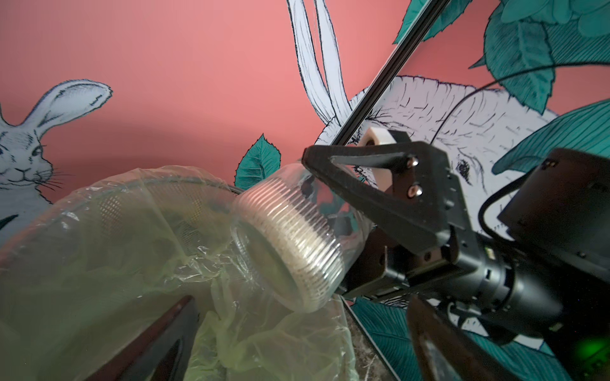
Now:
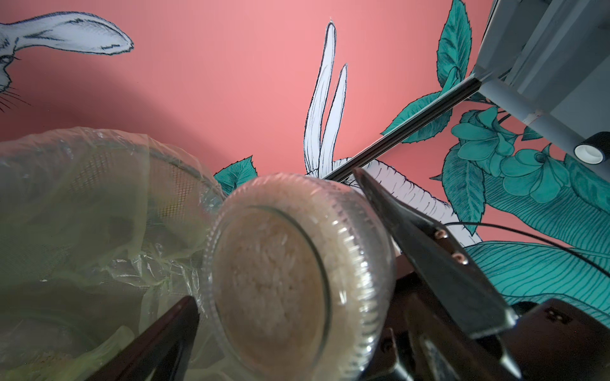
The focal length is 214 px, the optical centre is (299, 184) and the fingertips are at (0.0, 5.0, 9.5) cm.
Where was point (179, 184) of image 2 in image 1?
[190, 195]
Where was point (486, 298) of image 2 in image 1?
[420, 228]
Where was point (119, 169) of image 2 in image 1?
[129, 206]
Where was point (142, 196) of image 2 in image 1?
[161, 219]
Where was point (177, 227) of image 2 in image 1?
[207, 229]
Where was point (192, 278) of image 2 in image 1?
[239, 263]
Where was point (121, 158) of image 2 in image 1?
[124, 197]
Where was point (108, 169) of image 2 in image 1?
[122, 209]
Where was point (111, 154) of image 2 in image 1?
[114, 197]
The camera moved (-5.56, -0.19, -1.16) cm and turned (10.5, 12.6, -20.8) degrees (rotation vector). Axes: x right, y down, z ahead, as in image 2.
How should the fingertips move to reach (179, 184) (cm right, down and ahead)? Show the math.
Same point in image 1: (190, 195)
Lens distortion: small
With the camera's turn undone = (190, 195) rotated by (-10.5, -12.6, 20.8) degrees = (118, 183)
Disparity in x = 118 - 179 = -61 px
Pixels from centre = 118 - 299 = -181 px
Depth = (focal length * move right - pixels from centre * move ahead) / disparity = (214 * (-5.56) - (-181) * (-1.16)) / (-61) = (-1189.84 - 209.96) / (-61) = -1399.8 / (-61) = 22.9 cm
Right of the camera = (x - centre x) * depth / focal length = (179 - 299) * 22.9 / 214 = -12.8 cm
Down from the camera = (y - centre y) * depth / focal length = (184 - 184) * 22.9 / 214 = 0.0 cm
Offset = (right, down, depth) - fingertips = (-12.8, 0.0, 22.9) - (0.0, 5.0, 9.5) = (-12.8, -5.0, 13.4) cm
Is that point where the fingertips would close? no
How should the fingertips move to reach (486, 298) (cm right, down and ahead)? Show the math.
Same point in image 1: (420, 228)
Lens distortion: small
With the camera's turn undone = (420, 228) rotated by (-10.5, -12.6, 20.8) degrees = (342, 297)
Disparity in x = 342 - 486 = -144 px
Pixels from centre = 342 - 299 = 43 px
Depth = (focal length * move right - pixels from centre * move ahead) / disparity = (214 * (-5.56) - 43 * (-1.16)) / (-144) = (-1189.84 - (-49.88)) / (-144) = -1139.96 / (-144) = 7.9 cm
Right of the camera ≈ 6.9 cm
Down from the camera ≈ 4.0 cm
Offset = (right, down, depth) - fingertips = (6.9, 4.0, 7.9) - (0.0, 5.0, 9.5) = (6.9, -1.0, -1.6) cm
Is that point where the fingertips would close? no
